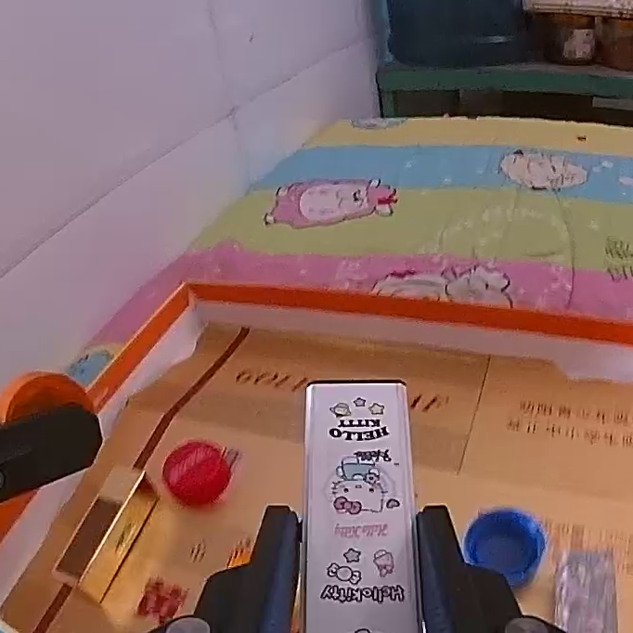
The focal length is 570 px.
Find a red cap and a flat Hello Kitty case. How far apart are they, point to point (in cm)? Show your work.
Red cap: at (198, 469), depth ~ 24.3 cm
Flat Hello Kitty case: at (364, 545), depth ~ 11.6 cm
Difference across the image ~ 7.2 cm
Depth difference = 24.3 - 11.6 = 12.7 cm
Distance = sqrt(difference across the image**2 + depth difference**2) = sqrt(7.2**2 + 12.7**2) = 14.6 cm
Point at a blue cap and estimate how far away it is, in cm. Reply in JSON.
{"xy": [503, 545], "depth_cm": 20.5}
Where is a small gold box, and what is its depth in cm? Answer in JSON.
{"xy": [116, 542], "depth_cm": 22.2}
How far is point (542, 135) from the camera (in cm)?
59.0
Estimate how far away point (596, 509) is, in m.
0.219
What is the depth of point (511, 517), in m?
0.207
